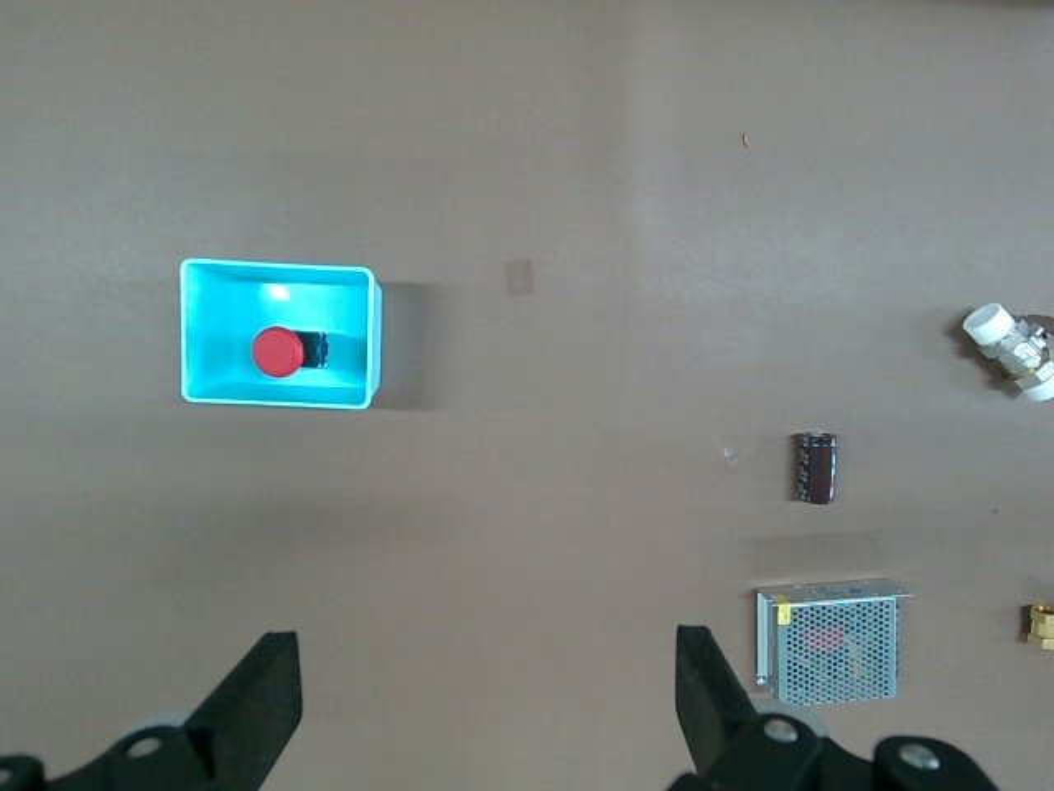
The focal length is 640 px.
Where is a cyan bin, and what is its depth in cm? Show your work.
Pixel: (371, 332)
Endpoints: (182, 330), (381, 339)
Apparent size = √((381 - 182)² + (339 - 330)²) = 199 px
True size ≈ 14.9 cm
Distance = focal length · true size / apparent size = 640 · 14.9 / 199 = 47.9 cm
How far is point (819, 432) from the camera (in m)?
0.583
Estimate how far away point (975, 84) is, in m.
0.554
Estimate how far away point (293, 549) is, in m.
0.574
